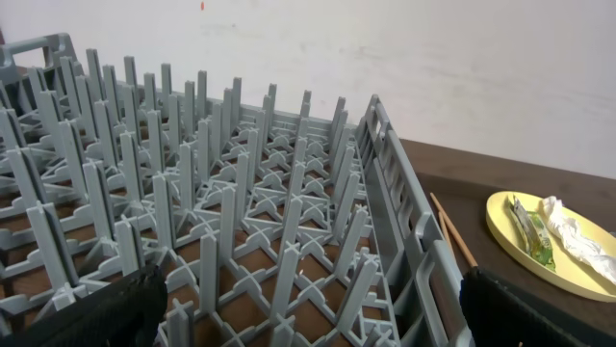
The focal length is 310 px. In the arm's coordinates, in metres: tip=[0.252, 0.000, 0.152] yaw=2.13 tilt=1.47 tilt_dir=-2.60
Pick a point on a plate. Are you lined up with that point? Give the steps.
Plate: pixel (556, 244)
Going straight down, the gripper lands: below the picture
Offset right in the picture ≈ 0.357 m
Offset up in the picture ≈ 0.232 m
Picture right, in the arm's axes = (cos(yaw), sin(yaw)) = (cos(2.13), sin(2.13)) = (-0.531, 0.848)
Picture up, in the arm's axes = (-sin(yaw), cos(yaw)) = (-0.848, -0.531)
Move = offset right × picture right + offset up × picture up = 0.357 × (-0.531, 0.848) + 0.232 × (-0.848, -0.531) = (-0.386, 0.180) m
New position = tip + move = (0.252, 0.000) + (-0.386, 0.180) = (-0.134, 0.180) m
Length of the move = √((-0.386)² + 0.180²) = 0.426 m
Lined up (within 0.02 m)? 0.426 ≥ 0.02, so no
